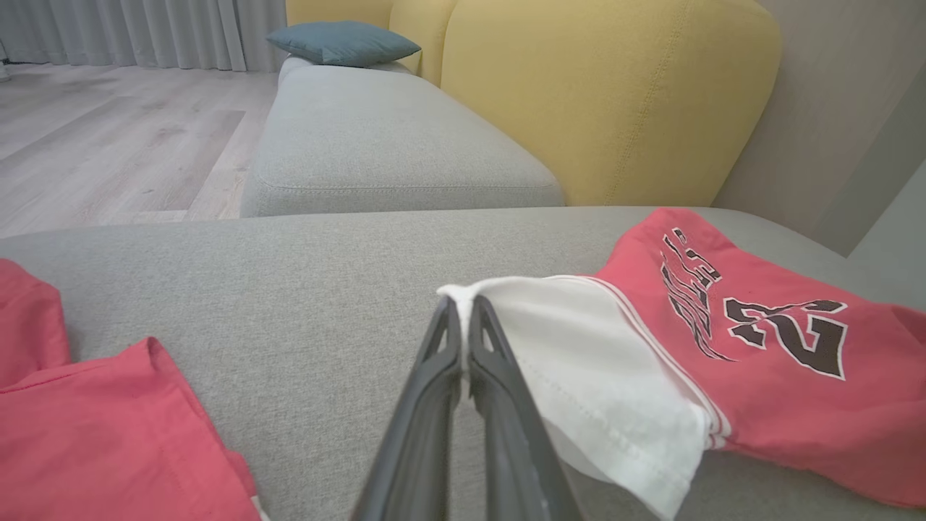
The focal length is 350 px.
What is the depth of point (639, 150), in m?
0.599
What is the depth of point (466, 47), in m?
1.165
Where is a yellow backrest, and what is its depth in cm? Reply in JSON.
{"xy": [622, 84], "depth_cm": 57.7}
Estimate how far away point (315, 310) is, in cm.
24.1
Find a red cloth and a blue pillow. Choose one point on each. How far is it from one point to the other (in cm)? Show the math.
Red cloth: at (113, 453), depth: about 14.3 cm
Blue pillow: at (351, 44), depth: about 136.5 cm
Offset across the image: about 102.8 cm
Depth offset = 136.5 - 14.3 = 122.2 cm
Total distance = sqrt(offset across the image^2 + depth offset^2) = sqrt(102.8^2 + 122.2^2) = 159.7 cm
